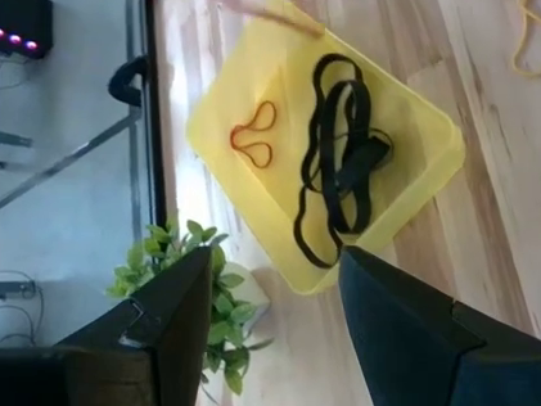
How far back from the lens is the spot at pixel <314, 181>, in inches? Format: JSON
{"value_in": 17.2}

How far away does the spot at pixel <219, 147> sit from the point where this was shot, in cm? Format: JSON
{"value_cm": 52.5}

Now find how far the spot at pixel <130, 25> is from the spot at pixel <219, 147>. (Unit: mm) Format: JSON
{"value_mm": 2308}

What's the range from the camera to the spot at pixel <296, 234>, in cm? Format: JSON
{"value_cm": 42.1}

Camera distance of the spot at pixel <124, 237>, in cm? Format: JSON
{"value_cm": 223.1}

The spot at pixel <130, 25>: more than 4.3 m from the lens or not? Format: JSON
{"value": false}

